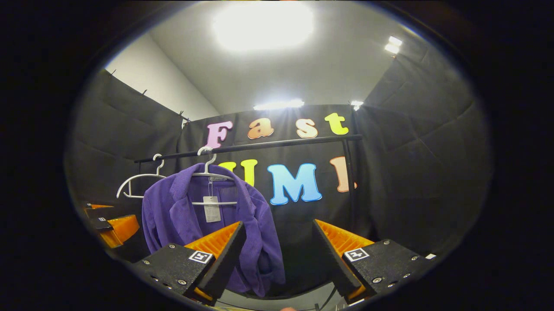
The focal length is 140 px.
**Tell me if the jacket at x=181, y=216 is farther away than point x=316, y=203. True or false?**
false

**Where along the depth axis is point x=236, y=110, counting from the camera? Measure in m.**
3.154 m

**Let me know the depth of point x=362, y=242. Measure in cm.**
7.7 cm

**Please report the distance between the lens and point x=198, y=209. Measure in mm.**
326 mm

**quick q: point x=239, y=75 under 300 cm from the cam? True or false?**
true

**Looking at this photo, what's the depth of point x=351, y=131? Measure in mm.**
1077 mm

